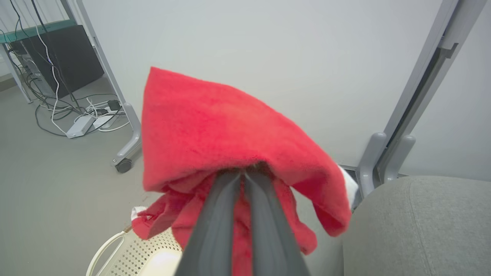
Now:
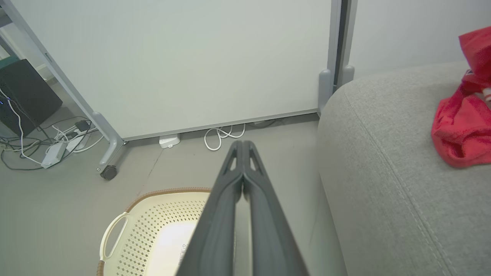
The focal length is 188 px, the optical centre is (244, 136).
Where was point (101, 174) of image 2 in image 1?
[116, 166]
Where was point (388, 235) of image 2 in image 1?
out of view
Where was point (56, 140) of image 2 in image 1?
[86, 111]
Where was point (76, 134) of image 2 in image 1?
[106, 112]
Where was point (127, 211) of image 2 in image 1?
[126, 231]
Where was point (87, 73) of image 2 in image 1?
[129, 66]
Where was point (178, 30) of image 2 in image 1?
[231, 50]
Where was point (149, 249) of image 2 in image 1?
[136, 272]
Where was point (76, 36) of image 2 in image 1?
[127, 29]
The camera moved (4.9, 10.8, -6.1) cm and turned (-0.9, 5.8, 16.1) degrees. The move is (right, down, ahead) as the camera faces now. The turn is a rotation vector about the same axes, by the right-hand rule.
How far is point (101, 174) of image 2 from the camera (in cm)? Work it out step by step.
In image 1: (116, 166)
Lens distortion: small
With the camera's turn undone = (116, 166) rotated by (0.9, -5.8, -16.1) degrees = (101, 205)
Parallax in y = 205 - 174 = 31 px
Pixels from centre = 205 - 136 = 69 px
Depth = (focal length * move down - pixels from centre * move ahead) / parallax = (188 * 10.8 - 69 * (-6.1)) / 31 = (2030.4 - (-420.9)) / 31 = 2451.3 / 31 = 79.1 cm
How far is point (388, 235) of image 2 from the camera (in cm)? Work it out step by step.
In image 1: out of view, so can't triangulate
Depth by eye ~ 20.5 cm
